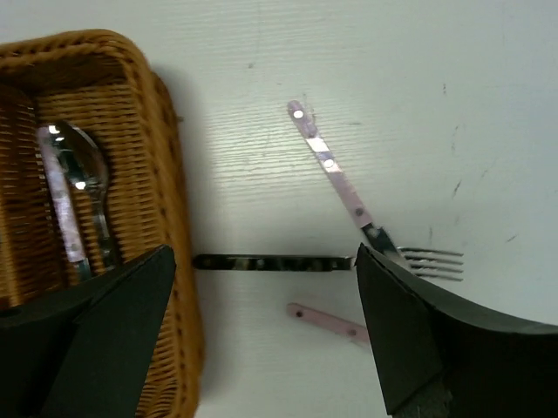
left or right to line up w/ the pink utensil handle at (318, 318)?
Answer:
Right!
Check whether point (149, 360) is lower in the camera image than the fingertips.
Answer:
Yes.
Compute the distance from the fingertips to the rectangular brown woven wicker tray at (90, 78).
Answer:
Close to 22.3 cm.
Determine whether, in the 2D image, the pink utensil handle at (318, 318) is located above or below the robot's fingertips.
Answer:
The pink utensil handle at (318, 318) appears below the robot's fingertips in the 2D image.
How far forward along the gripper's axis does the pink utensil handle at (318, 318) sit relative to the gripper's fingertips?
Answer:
3.2 cm along the approach axis.
